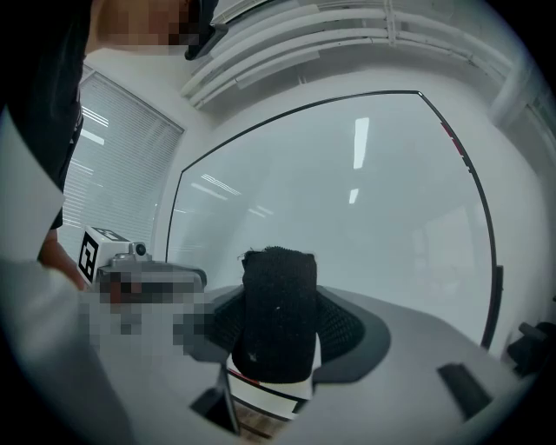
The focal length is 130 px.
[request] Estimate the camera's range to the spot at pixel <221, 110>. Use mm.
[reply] 1395 mm.
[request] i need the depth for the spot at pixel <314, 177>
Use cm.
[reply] Maybe 30.1 cm.
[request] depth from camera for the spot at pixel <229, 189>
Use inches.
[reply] Around 16.6 in.
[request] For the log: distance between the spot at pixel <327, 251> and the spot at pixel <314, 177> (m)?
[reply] Close to 0.174 m.
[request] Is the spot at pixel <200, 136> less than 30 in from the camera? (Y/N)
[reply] N.
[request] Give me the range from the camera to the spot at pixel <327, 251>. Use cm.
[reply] Maybe 25.2 cm.
